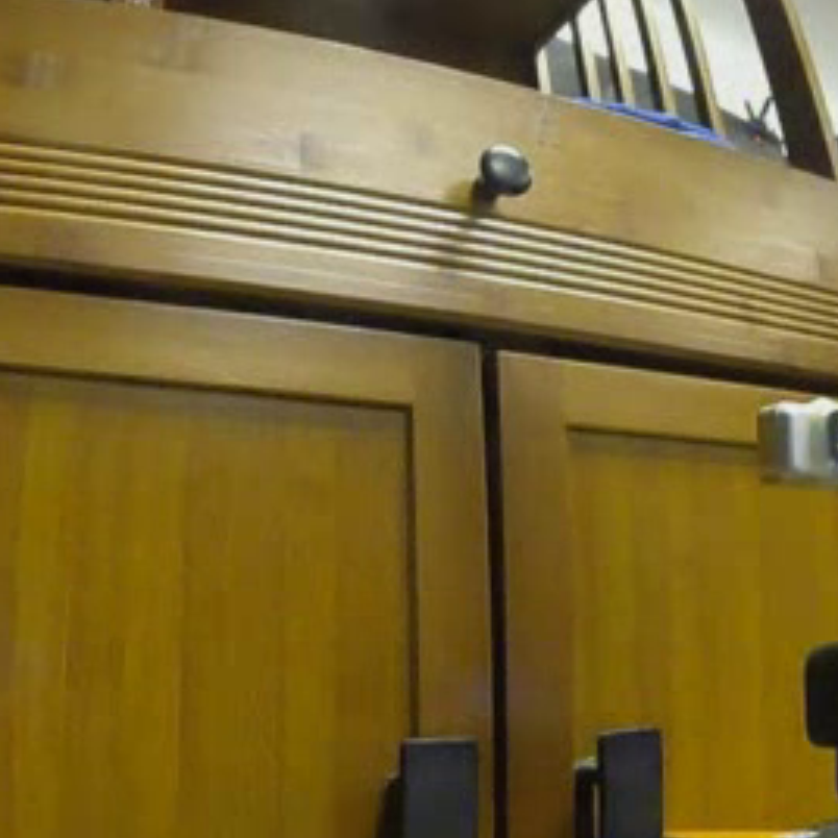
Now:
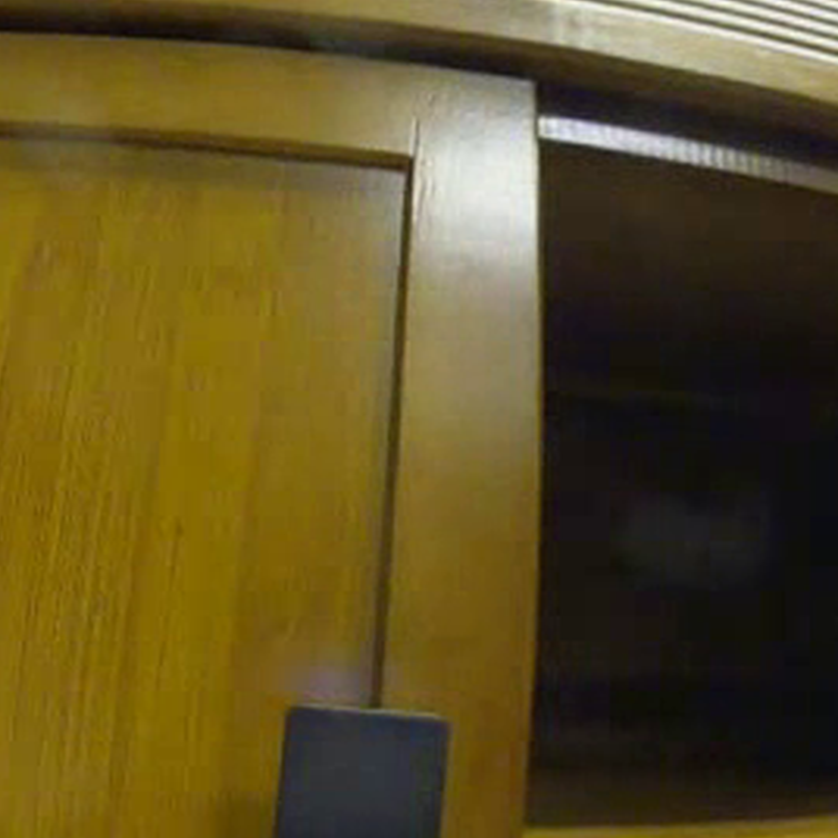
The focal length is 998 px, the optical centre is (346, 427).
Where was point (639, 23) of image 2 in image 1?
[557, 296]
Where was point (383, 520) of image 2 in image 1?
[409, 636]
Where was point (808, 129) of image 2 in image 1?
[657, 366]
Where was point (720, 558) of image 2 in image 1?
hidden
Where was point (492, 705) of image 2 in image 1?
[472, 733]
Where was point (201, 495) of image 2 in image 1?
[312, 628]
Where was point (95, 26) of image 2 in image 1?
[197, 294]
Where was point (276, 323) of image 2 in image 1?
[343, 521]
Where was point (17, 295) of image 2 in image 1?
[187, 506]
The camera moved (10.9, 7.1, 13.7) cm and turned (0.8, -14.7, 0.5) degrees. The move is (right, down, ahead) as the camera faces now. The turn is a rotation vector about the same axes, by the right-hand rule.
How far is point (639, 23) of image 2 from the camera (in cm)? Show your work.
Match in image 1: (557, 296)
Lens distortion: too large to triangulate
Depth ≈ 25.7 cm
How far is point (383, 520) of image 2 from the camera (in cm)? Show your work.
Match in image 1: (409, 636)
Lens distortion: too large to triangulate
Depth ≈ 21.1 cm
